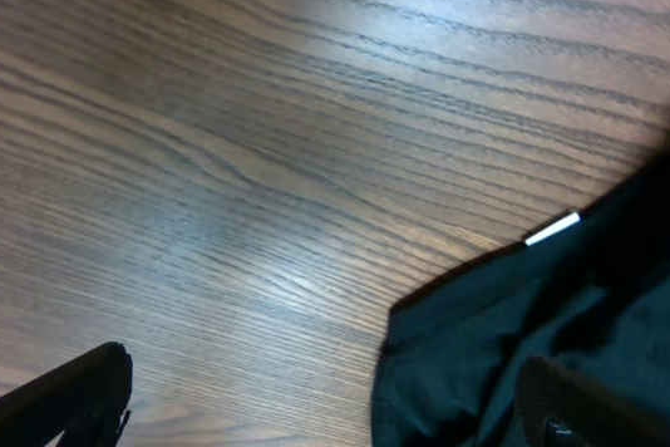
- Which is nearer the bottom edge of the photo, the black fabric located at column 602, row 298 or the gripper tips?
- the gripper tips
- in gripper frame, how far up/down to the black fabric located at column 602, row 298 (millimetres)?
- 45 millimetres down
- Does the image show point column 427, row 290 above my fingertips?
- yes
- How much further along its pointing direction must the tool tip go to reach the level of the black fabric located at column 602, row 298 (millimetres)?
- 87 millimetres
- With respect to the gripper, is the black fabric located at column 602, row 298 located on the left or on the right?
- right
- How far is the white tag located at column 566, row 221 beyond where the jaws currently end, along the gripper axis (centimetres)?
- 10.0 centimetres
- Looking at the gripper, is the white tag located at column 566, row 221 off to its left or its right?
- right
